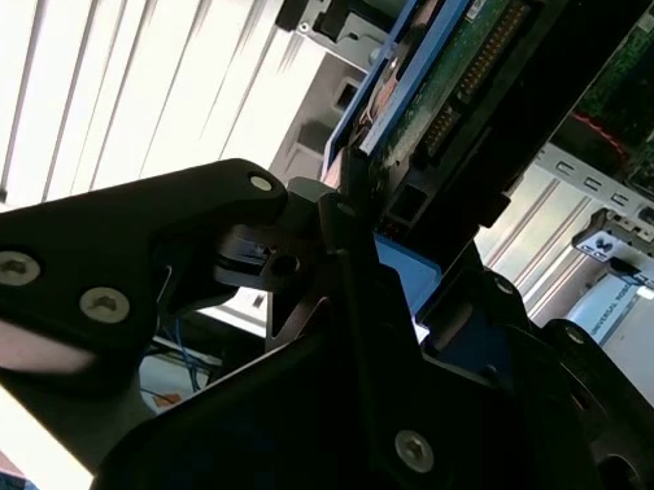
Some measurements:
Question: Kindly provide the distance between the spot at pixel (421, 284) and the spot at pixel (286, 121).
(a) 770 millimeters (b) 370 millimeters (c) 178 millimeters (d) 1603 millimeters
Answer: (b) 370 millimeters

Question: The spot at pixel (286, 121) is it farther from camera than the spot at pixel (43, 383)?
(a) Yes (b) No
Answer: (a) Yes

Question: Camera-to-spot at pixel (270, 140) range?
(a) 987 millimeters (b) 483 millimeters
Answer: (b) 483 millimeters

Question: Please report the distance between the lens and the spot at pixel (82, 266).
(a) 48 millimeters (b) 30 millimeters (c) 76 millimeters (d) 120 millimeters
Answer: (c) 76 millimeters

Question: Which is more close to camera, the spot at pixel (225, 1) or the spot at pixel (239, 394)?
(a) the spot at pixel (225, 1) (b) the spot at pixel (239, 394)
Answer: (b) the spot at pixel (239, 394)

